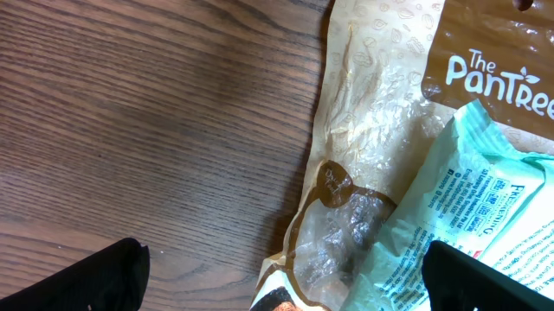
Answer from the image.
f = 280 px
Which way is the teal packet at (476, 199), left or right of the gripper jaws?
Easy: right.
